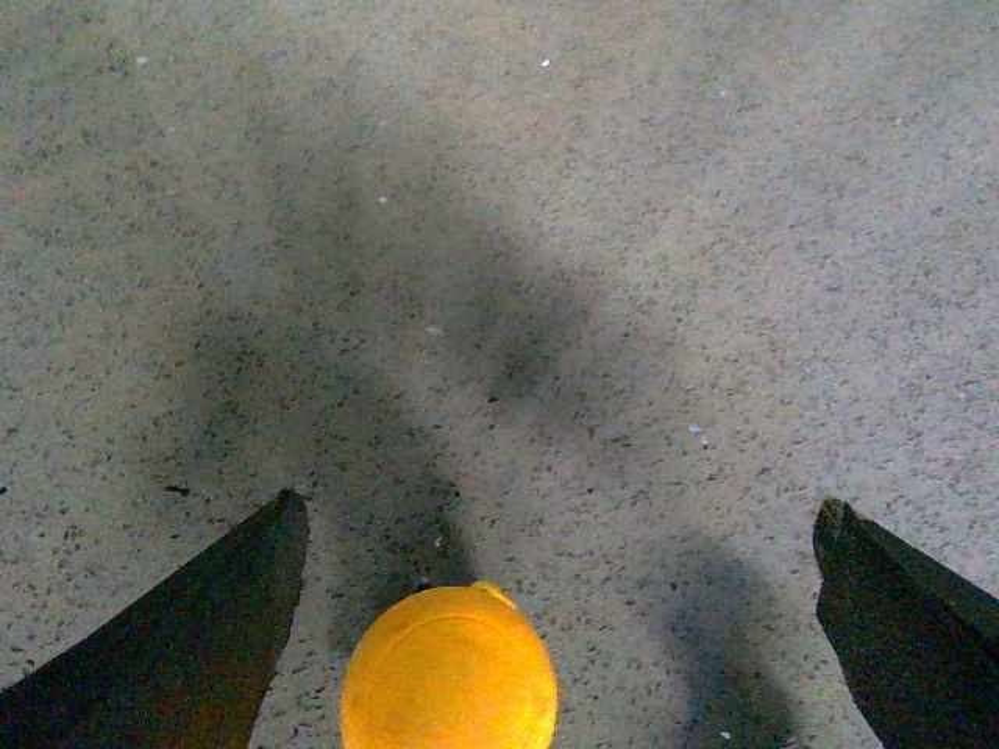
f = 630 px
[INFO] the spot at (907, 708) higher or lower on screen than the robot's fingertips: lower
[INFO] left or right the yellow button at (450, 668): left
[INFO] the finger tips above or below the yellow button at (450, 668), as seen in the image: above
